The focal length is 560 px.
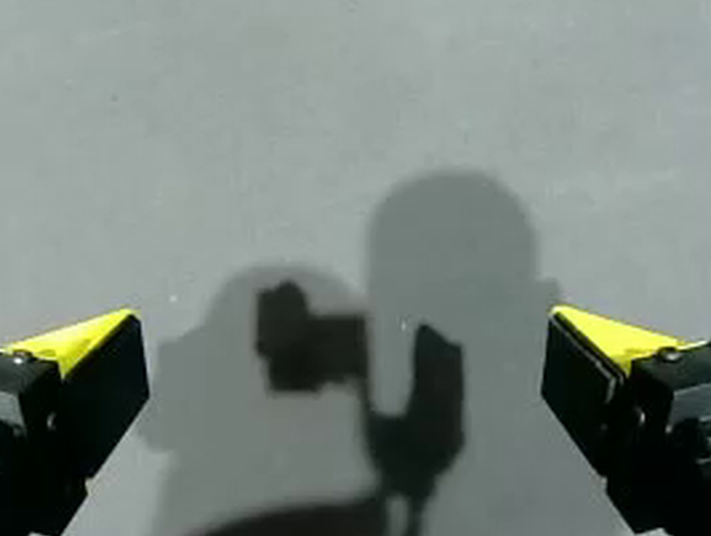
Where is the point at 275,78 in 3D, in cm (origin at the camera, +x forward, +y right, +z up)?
(24.5, -3.7, 8.5)

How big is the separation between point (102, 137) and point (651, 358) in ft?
0.801

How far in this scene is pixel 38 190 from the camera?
242 mm

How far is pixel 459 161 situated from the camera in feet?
0.799

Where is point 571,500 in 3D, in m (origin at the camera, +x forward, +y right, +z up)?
(0.237, 0.098, -0.114)

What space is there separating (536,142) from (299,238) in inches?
4.51

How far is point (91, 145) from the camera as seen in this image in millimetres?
243

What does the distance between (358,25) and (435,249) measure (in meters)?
0.110

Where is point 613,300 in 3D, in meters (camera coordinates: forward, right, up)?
(0.241, 0.117, -0.020)

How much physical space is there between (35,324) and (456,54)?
0.779 feet

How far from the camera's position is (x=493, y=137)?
244 mm

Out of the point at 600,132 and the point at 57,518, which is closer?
the point at 57,518

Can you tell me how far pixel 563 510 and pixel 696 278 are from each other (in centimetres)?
12.6

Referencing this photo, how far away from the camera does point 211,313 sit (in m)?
0.240

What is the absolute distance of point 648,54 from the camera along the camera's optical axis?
24.5 centimetres

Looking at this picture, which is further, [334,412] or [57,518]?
[334,412]

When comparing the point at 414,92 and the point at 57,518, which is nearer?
the point at 57,518

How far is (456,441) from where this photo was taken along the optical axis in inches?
9.39

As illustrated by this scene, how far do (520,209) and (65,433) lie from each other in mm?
208

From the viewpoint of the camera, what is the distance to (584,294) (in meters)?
0.241

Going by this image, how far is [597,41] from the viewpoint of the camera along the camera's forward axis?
246mm
